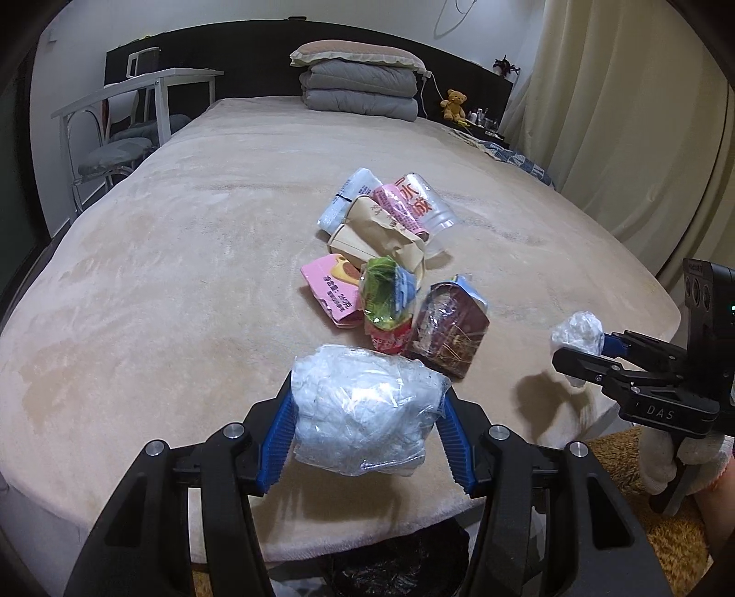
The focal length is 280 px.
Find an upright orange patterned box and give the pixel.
upright orange patterned box not visible
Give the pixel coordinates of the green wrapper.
[386, 299]
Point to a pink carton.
[333, 294]
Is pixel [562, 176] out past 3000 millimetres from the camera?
no
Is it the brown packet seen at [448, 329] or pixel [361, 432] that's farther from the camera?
the brown packet seen at [448, 329]
